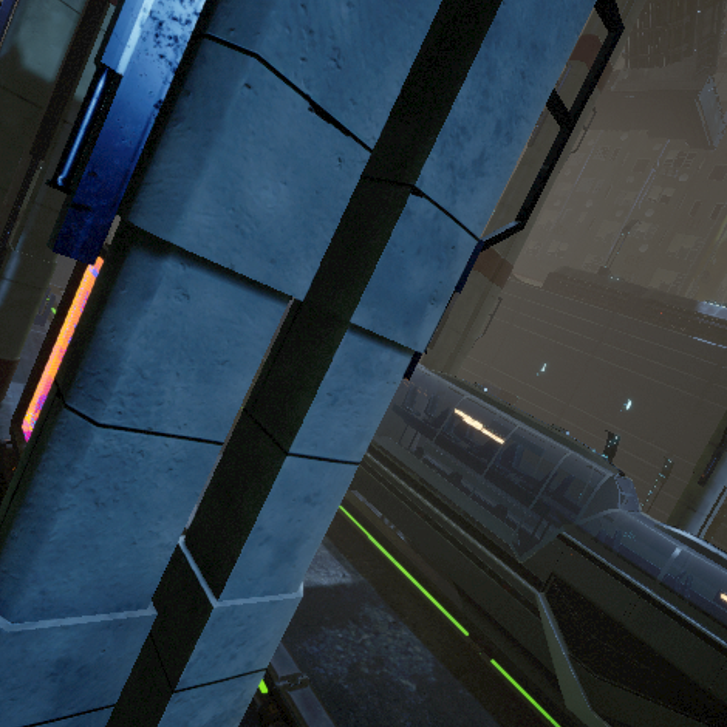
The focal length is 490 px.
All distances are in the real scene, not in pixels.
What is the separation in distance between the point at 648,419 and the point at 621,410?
4.85 feet

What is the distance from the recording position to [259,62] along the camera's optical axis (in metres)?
2.16

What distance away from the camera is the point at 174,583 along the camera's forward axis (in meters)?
3.63

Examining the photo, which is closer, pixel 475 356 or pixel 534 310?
pixel 534 310

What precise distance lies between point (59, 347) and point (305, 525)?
7340 mm

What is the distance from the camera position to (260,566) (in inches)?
135

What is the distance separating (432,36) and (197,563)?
392cm

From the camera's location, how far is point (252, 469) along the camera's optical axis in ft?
11.2

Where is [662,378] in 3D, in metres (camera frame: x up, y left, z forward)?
(-0.78, -16.05, 26.21)

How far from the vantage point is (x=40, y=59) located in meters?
9.87

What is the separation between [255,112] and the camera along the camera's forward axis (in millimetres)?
2235

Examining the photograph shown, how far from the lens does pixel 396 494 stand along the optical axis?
14301 mm

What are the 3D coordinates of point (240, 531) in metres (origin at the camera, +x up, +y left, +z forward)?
(-1.12, 0.82, 3.33)

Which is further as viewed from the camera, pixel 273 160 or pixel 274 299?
pixel 274 299

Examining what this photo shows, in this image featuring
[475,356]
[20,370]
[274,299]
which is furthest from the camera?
[475,356]

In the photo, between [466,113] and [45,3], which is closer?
[466,113]

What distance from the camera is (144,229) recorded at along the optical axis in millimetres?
2268

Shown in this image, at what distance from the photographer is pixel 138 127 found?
225 centimetres

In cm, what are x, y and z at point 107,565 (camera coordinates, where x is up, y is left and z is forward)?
(-109, 138, 270)

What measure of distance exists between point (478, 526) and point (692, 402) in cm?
1831

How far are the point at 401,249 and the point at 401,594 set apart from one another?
13327 millimetres

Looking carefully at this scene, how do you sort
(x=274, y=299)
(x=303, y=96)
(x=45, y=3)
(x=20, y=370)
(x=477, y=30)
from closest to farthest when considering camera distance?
1. (x=303, y=96)
2. (x=274, y=299)
3. (x=477, y=30)
4. (x=45, y=3)
5. (x=20, y=370)

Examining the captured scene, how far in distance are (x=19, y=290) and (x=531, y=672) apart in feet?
46.8
